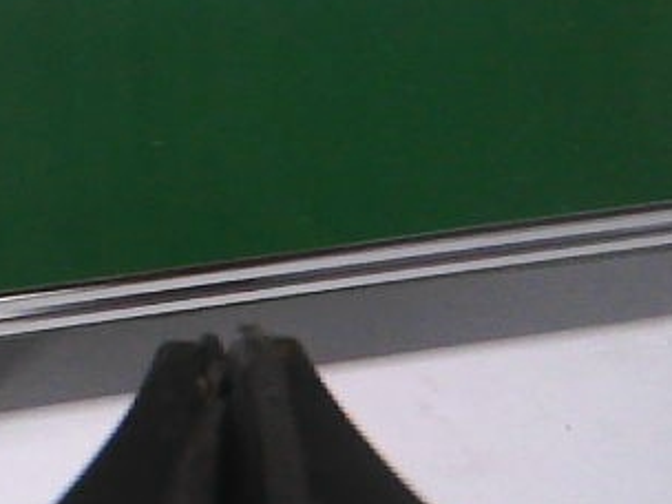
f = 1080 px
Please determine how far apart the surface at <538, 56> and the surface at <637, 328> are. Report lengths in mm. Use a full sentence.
The surface at <538, 56> and the surface at <637, 328> sit about 106 mm from each other.
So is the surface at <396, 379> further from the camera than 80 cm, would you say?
no
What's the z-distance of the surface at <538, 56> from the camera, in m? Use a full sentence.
The distance between the lens and the surface at <538, 56> is 0.385 m.
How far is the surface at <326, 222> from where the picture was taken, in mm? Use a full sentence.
In this image, the depth of the surface at <326, 222> is roughly 336 mm.
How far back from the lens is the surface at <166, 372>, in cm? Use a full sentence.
Relative to the camera, the surface at <166, 372> sits at a depth of 10.8 cm.
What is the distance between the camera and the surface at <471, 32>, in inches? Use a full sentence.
The surface at <471, 32> lies at roughly 15.3 in from the camera.
